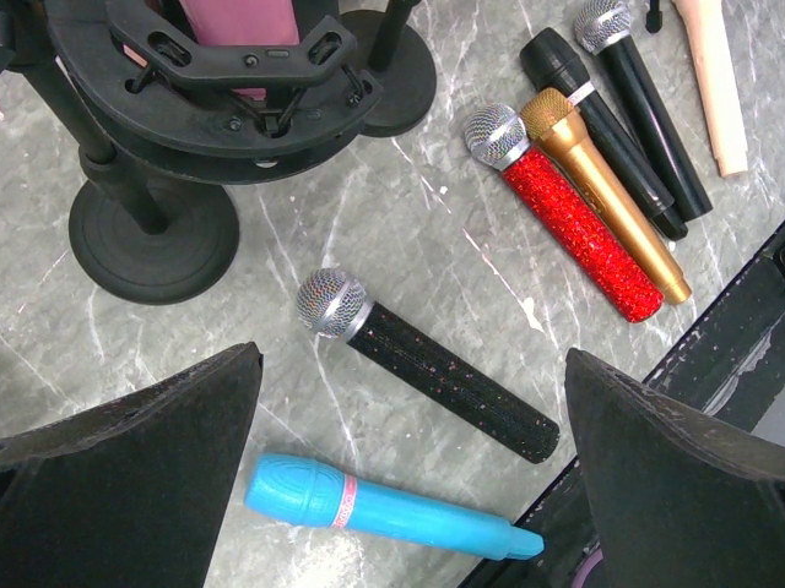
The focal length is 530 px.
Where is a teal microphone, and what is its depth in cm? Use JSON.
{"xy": [302, 493], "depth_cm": 35.4}
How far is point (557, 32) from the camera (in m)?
0.48
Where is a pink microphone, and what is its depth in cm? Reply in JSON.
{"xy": [244, 23], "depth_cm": 15.0}
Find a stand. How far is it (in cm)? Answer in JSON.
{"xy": [393, 52], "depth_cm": 42.0}
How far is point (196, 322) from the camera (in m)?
0.39
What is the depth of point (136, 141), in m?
0.15
